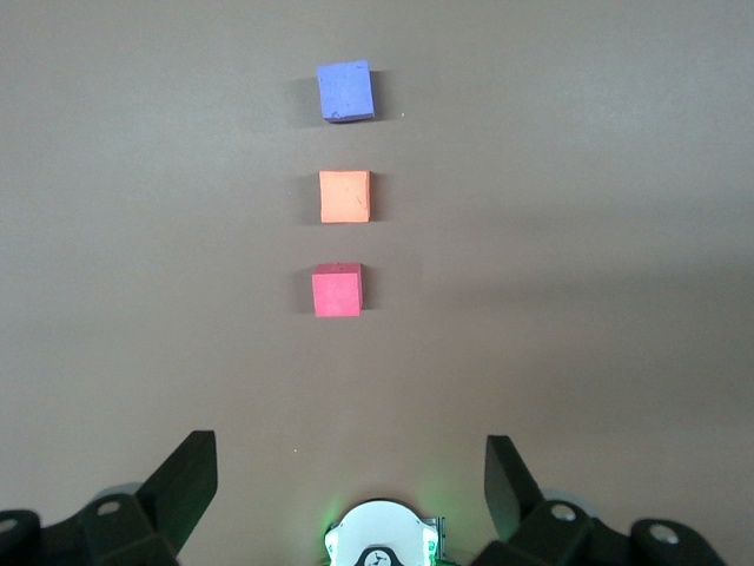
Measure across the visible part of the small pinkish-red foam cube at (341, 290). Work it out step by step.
Physical span: about 6.2 cm
Edge pixels: (313, 290), (361, 290)
Span in pixels = 361 - 313 = 48 px
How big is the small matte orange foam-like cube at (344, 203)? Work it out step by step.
Physical span: about 6.2 cm
Edge pixels: (344, 171), (344, 222)
Span in pixels = 222 - 171 = 51 px
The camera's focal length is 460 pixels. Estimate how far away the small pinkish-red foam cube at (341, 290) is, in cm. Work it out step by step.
Distance from the camera = focal length * physical span / span in pixels = 460 * 6.2 / 48 = 59.4 cm
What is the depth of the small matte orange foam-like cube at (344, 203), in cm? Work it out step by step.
Distance from the camera = focal length * physical span / span in pixels = 460 * 6.2 / 51 = 55.9 cm
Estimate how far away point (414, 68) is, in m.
0.583
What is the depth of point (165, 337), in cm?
68.3
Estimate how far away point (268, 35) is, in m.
0.576
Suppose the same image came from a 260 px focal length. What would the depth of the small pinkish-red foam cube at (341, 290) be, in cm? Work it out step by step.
Distance from the camera = focal length * physical span / span in pixels = 260 * 6.2 / 48 = 33.6 cm
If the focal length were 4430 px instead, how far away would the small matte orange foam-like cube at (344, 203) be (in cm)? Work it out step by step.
Distance from the camera = focal length * physical span / span in pixels = 4430 * 6.2 / 51 = 538.5 cm
